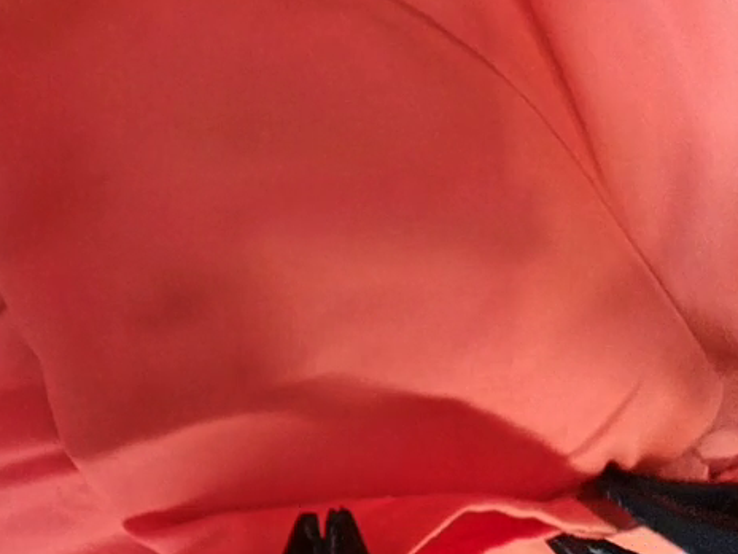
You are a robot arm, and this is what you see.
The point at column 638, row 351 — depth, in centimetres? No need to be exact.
12 cm
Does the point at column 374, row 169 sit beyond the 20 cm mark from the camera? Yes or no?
No
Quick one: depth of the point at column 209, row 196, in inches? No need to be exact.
3 in
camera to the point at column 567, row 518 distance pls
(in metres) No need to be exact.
0.15 m
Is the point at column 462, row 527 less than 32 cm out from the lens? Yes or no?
Yes
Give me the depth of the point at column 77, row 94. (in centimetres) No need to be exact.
7 cm
